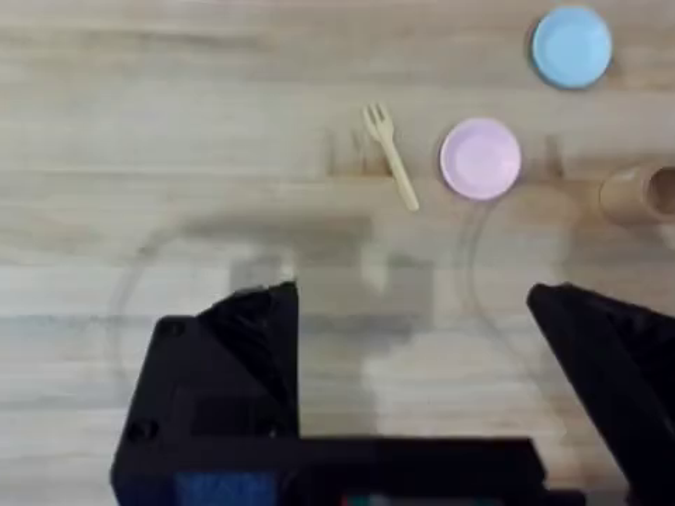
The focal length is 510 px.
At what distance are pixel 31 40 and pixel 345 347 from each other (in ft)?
1.374

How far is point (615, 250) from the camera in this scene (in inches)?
21.24

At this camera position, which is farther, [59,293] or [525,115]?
[525,115]

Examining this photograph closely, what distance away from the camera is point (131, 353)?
47.5 cm

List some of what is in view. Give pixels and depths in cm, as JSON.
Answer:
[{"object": "fork", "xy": [390, 156], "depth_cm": 50.6}]

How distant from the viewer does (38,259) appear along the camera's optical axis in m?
0.463

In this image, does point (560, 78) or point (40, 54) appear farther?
point (560, 78)

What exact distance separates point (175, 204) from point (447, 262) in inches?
10.71

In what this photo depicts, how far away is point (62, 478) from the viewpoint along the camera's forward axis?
0.468 meters

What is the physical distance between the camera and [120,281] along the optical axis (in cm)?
47.3

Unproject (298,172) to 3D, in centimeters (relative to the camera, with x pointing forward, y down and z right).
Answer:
(49.7, -7.8, -3.8)

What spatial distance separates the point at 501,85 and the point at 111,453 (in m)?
0.523

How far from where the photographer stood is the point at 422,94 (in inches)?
20.24

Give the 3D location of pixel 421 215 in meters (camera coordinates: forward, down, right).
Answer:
(0.513, -0.037, 0.082)

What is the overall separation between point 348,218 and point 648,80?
33.8cm

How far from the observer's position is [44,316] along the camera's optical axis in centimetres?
46.4

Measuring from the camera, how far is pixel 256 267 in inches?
19.31
